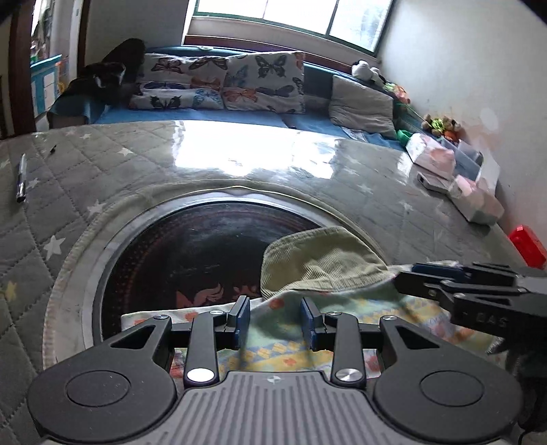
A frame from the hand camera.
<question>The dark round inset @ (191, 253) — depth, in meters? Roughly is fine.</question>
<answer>0.20</answer>
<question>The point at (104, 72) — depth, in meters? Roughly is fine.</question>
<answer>0.85</answer>
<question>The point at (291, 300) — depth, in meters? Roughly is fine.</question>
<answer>0.16</answer>
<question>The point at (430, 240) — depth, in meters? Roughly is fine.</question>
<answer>0.29</answer>
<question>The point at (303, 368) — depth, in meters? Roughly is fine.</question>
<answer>0.13</answer>
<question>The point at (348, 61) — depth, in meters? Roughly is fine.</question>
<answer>2.15</answer>
